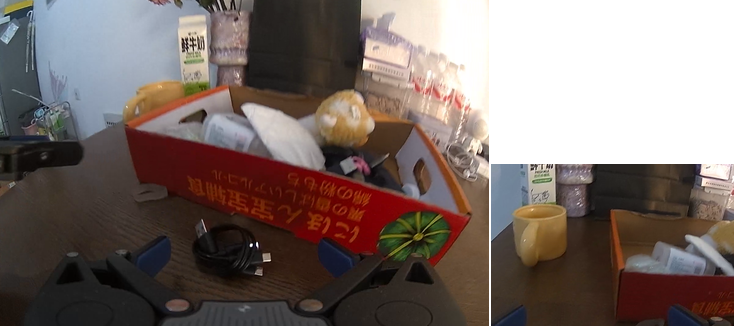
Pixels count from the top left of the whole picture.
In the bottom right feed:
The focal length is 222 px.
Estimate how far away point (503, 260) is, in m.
0.366
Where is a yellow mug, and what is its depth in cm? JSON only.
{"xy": [539, 235], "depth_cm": 34.1}
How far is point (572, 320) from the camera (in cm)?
24.9
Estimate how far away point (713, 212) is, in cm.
56.1
